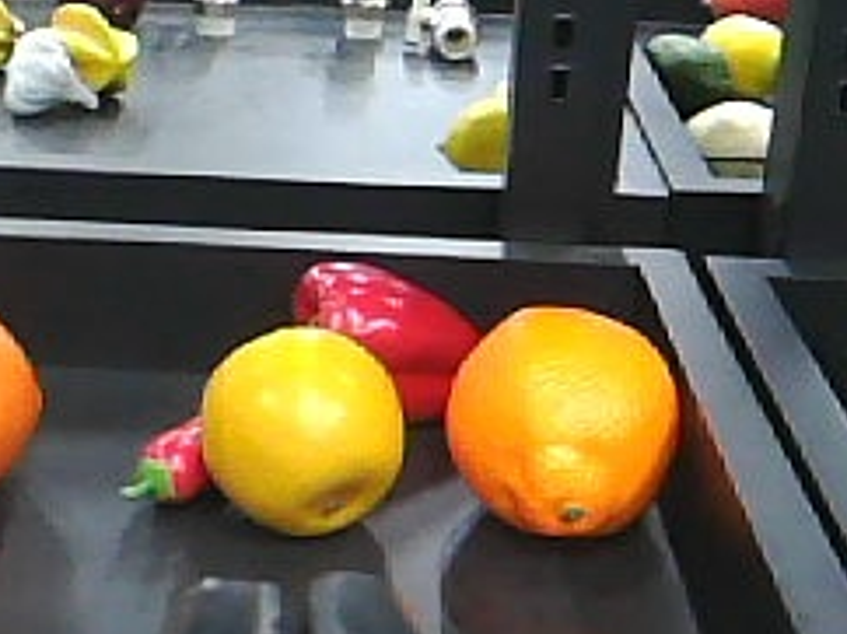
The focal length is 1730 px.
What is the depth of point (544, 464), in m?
0.680
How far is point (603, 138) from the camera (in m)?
0.856
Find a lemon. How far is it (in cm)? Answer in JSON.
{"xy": [302, 422], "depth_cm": 67.5}
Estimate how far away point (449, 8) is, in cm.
147.2
